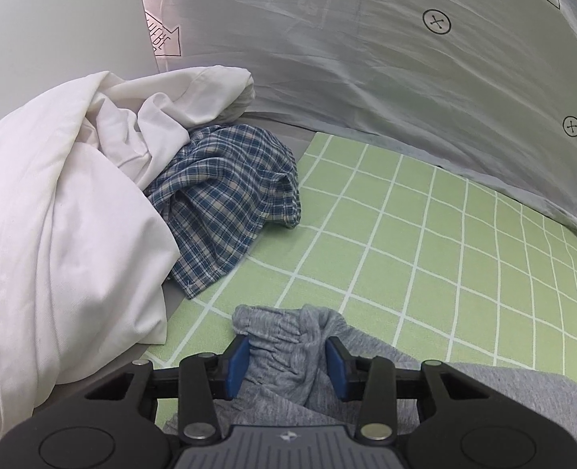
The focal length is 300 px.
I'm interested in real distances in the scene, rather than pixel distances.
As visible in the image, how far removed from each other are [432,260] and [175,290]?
0.191m

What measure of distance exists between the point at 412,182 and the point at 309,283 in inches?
6.27

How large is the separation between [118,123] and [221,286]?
0.139m

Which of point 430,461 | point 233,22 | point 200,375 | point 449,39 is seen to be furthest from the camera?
point 233,22

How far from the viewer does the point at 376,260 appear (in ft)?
0.691

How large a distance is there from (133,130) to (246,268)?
0.133 metres

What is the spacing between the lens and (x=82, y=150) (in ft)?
0.526

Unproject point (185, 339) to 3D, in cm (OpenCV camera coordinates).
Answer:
(-6.2, 6.2, 16.6)

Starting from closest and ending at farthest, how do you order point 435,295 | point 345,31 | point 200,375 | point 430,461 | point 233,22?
point 430,461, point 200,375, point 435,295, point 345,31, point 233,22

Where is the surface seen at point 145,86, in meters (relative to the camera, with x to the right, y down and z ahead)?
(-0.119, -0.129, 0.210)

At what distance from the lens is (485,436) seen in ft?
0.146

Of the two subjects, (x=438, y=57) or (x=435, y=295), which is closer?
(x=435, y=295)

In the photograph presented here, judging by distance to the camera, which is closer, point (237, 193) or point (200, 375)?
point (200, 375)

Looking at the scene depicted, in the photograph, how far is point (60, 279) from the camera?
109mm

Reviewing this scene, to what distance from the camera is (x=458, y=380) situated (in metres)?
0.075

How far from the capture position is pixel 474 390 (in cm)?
6.7

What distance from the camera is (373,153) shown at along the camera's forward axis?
300 mm

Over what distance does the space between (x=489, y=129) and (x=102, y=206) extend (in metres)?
0.368

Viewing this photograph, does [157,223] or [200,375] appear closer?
[200,375]

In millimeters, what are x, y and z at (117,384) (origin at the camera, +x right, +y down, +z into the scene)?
(-54, 45, 74)

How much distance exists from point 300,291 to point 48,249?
0.150m

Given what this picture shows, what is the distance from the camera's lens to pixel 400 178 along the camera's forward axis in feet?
0.917

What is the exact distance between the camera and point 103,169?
158 millimetres
